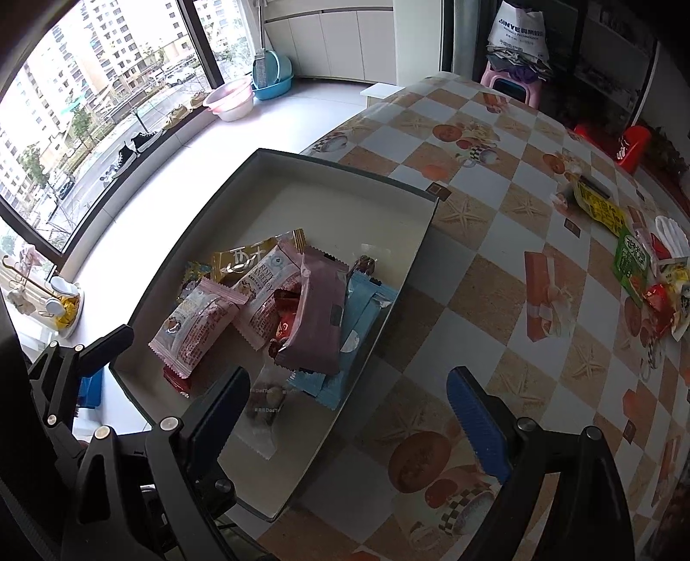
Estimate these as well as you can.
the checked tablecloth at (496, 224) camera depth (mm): 238
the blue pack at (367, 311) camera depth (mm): 182
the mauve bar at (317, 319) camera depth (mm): 158
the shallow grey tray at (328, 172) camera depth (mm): 255
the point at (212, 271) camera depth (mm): 226
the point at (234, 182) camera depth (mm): 258
